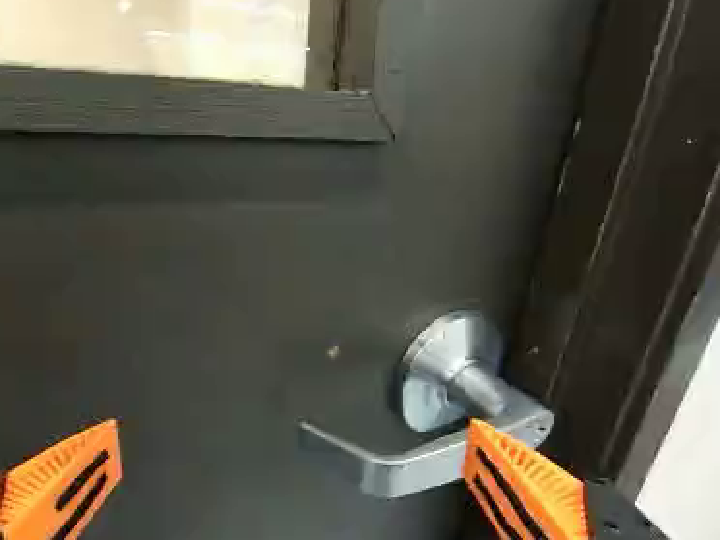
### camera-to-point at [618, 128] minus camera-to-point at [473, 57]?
Approx. 0.042 m.

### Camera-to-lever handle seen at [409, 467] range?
Approx. 0.213 m.

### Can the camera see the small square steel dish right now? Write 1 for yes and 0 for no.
0

